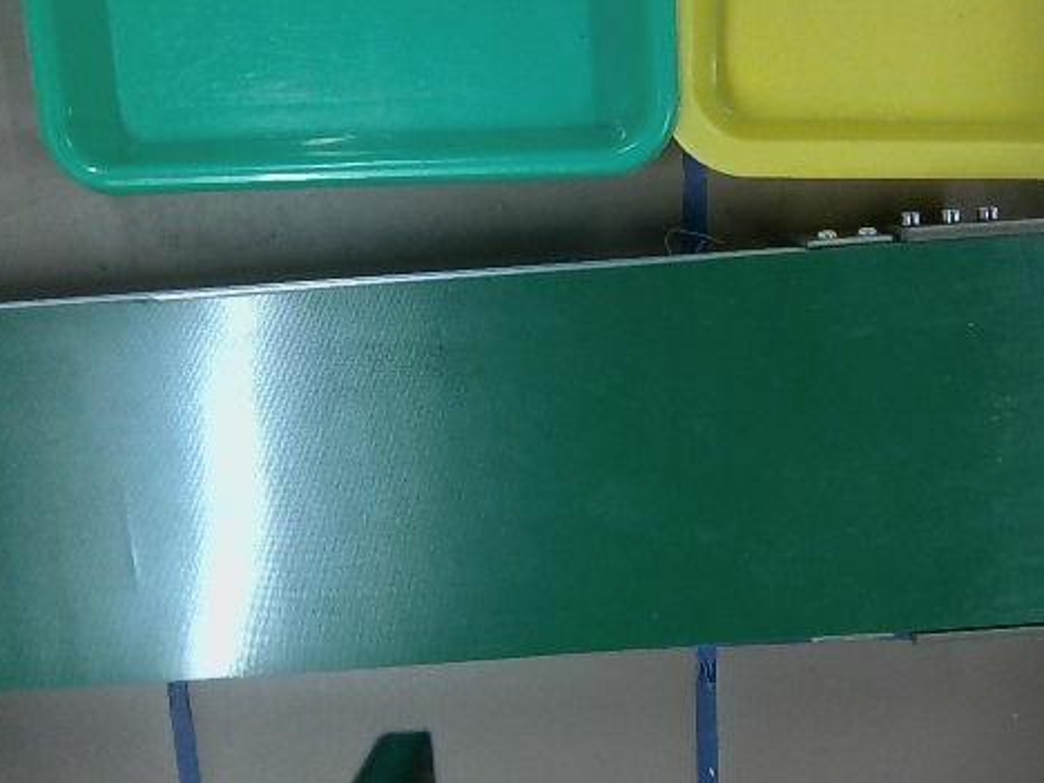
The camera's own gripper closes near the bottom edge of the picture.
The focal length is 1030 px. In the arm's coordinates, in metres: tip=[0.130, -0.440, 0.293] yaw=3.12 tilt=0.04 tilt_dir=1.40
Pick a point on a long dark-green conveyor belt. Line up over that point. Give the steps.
Long dark-green conveyor belt: at (788, 442)
Where the gripper would land: (704, 449)
Gap right in the picture ≈ 0.031 m
Gap up in the picture ≈ 0.002 m
Picture right, in the arm's axes = (cos(yaw), sin(yaw)) = (cos(3.12), sin(3.12)) = (-1.000, 0.022)
Picture up, in the arm's axes = (-sin(yaw), cos(yaw)) = (-0.022, -1.000)
Move = gap right * picture right + gap up * picture up = 0.031 * (-1.000, 0.022) + 0.002 * (-0.022, -1.000) = (-0.031, -0.001) m
Goal = tip + move = (0.130, -0.440) + (-0.031, -0.001) = (0.099, -0.441) m
Distance to move = sqrt((-0.031)^2 + (-0.001)^2) = 0.031 m
Lined up before moving (within 0.02 m)? 0.031 >= 0.02, so no
